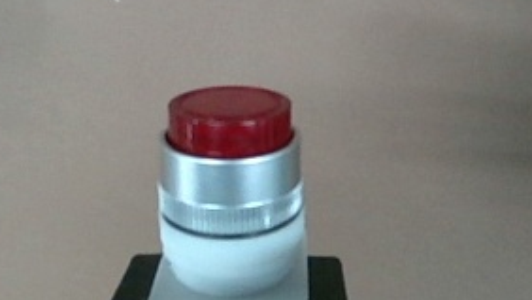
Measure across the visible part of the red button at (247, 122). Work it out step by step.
Actual size ≈ 2.3 cm
Edges: (168, 122), (291, 122)
Size in pixels = 291 - 168 = 123 px
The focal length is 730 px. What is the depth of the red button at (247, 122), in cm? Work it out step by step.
Depth = focal length * actual size / size in pixels = 730 * 2.3 / 123 = 13.7 cm
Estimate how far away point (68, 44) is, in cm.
36.3
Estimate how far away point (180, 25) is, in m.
0.36
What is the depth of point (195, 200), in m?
0.13
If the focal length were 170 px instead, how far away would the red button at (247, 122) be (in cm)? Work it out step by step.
Depth = focal length * actual size / size in pixels = 170 * 2.3 / 123 = 3.2 cm
